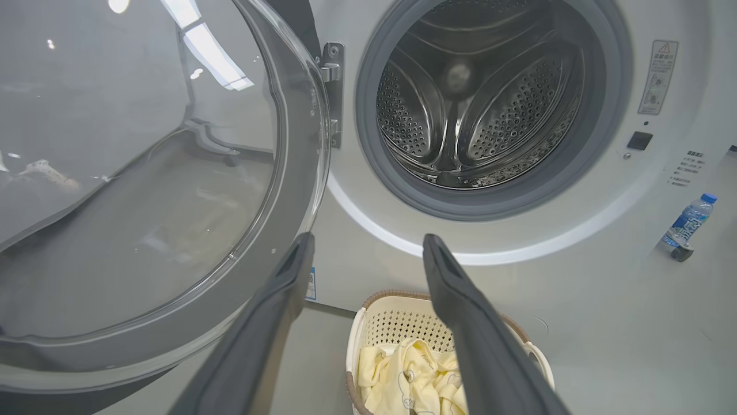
Say how far the white washing machine located at [368, 259] is from the surface at [628, 132].
A) 40.7 centimetres B) 14.5 centimetres C) 28.9 centimetres D) 20.5 centimetres
A) 40.7 centimetres
For the white washing machine located at [368, 259] and the surface at [628, 132], whose distance to the camera is larger?
A) the surface at [628, 132] B) the white washing machine located at [368, 259]
B) the white washing machine located at [368, 259]
What's the spatial distance between the surface at [569, 205] and the cream basket located at [398, 325]?
A) 24.8 centimetres B) 17.4 centimetres C) 12.2 centimetres D) 35.5 centimetres
D) 35.5 centimetres
Depth difference? the surface at [435, 113] vs. the cream basket located at [398, 325].
A) 25.2 centimetres B) 12.1 centimetres
B) 12.1 centimetres
I'd like the distance from the camera to the surface at [569, 205].
A) 39.8 centimetres B) 12.4 centimetres C) 22.2 centimetres D) 6.9 centimetres
A) 39.8 centimetres
which one closer to camera, the surface at [328, 195] or the surface at [368, 19]?
A) the surface at [328, 195] B) the surface at [368, 19]
B) the surface at [368, 19]
